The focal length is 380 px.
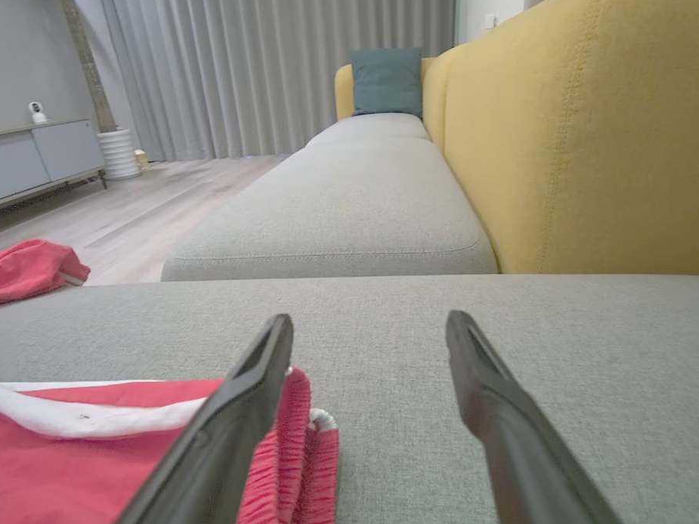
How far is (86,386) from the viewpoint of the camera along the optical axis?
0.791 feet

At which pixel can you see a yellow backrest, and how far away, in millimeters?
(626, 125), 416 millimeters

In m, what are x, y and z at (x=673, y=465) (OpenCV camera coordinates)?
(0.164, 0.102, 0.173)

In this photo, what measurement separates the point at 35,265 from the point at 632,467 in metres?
0.62

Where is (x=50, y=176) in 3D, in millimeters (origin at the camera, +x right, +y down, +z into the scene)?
(-1885, -538, 2473)

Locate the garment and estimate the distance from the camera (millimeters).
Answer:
(23,450), 202 millimeters

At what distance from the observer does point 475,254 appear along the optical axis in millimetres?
579

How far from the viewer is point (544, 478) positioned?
0.188 feet

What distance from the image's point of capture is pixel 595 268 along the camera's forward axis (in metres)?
0.48

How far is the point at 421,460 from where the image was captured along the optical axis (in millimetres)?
189

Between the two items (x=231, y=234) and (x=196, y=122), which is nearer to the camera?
(x=231, y=234)

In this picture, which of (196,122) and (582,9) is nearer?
(582,9)

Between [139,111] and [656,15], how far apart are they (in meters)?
4.34

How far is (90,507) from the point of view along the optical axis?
16.5cm

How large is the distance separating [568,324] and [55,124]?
317.1 centimetres

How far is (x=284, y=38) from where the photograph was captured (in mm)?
3413

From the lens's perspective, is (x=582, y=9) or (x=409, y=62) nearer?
(x=582, y=9)

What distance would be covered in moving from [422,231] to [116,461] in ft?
1.62

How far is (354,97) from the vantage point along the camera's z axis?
2.62 m
